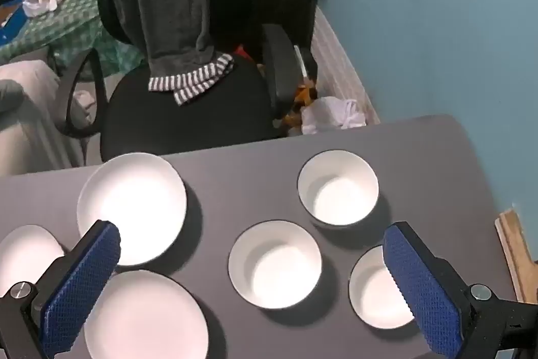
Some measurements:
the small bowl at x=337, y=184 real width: 4.1 in
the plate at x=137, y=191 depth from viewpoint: 17.3 in
